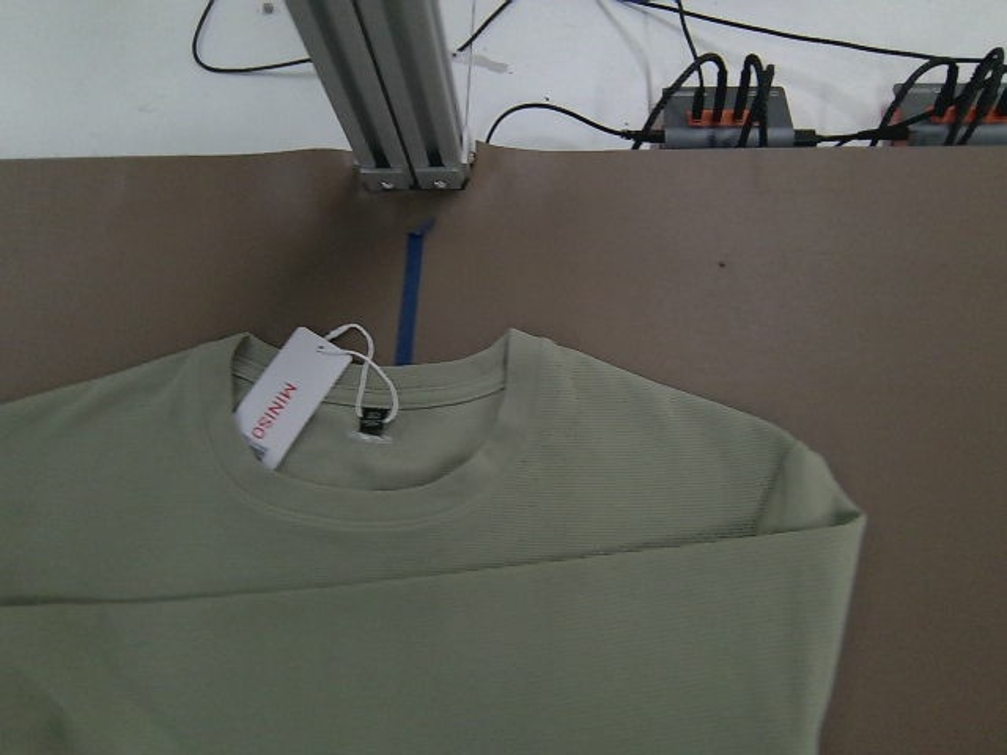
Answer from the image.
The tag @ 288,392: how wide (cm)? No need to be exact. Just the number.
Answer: 4
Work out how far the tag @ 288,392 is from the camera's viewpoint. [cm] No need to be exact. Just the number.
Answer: 43
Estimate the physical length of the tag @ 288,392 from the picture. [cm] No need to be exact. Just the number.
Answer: 7
